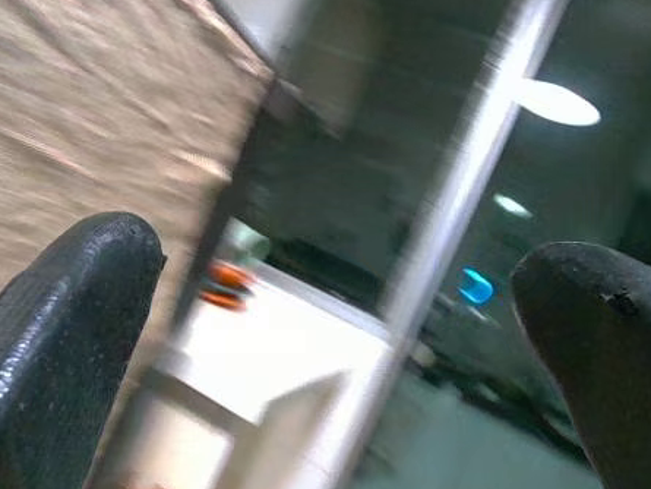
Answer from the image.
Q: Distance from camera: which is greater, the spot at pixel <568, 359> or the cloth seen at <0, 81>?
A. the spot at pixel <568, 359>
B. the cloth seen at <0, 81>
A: B.
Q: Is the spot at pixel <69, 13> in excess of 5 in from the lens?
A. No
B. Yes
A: B.
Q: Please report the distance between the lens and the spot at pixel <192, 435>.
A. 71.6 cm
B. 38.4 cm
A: A.
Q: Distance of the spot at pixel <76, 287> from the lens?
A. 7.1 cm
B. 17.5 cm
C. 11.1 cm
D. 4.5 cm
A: A.
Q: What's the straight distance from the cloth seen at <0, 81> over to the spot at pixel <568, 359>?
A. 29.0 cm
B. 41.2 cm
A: A.
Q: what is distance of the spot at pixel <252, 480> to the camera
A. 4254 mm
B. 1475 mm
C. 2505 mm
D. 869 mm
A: D.
